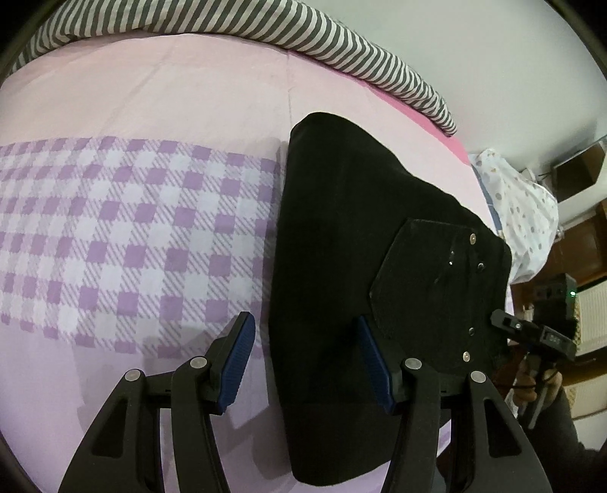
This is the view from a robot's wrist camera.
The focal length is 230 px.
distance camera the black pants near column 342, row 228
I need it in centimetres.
It's 12.4 cm away.
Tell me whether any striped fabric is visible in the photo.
Yes, there is striped fabric.
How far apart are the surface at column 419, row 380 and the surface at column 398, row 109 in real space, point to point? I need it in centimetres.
~48.1 cm
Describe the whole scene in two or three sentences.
A folded black garment with a pocket and metal buttons lies on a pink and lavender fabric surface with a purple-and-white checked section. A rolled edge of black-and-white striped fabric runs along the top, and black gripper fingers with blue pads reach in from the bottom. At the right, a hand holds another dark gripper-like device near a spotted white cloth item.
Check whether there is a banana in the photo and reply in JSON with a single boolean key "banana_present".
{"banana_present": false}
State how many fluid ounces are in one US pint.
One US pint contains 16 US fluid ounces.
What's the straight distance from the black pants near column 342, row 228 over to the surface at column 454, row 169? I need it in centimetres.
They're about 46.6 cm apart.
